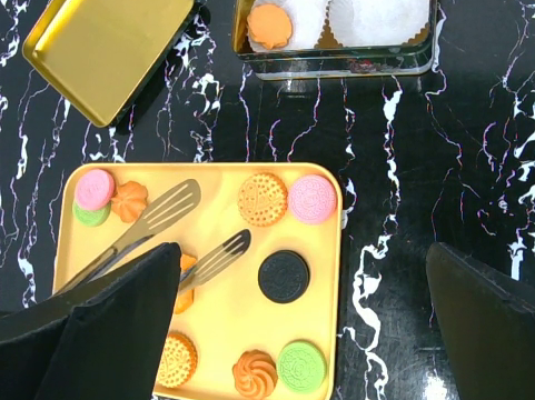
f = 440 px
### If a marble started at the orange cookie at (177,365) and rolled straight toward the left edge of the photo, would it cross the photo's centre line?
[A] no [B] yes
[A] no

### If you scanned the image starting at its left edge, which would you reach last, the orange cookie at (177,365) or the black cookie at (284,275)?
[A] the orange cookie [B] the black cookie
[B] the black cookie

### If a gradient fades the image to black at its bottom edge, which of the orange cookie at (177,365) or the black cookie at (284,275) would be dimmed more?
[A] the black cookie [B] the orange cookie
[B] the orange cookie

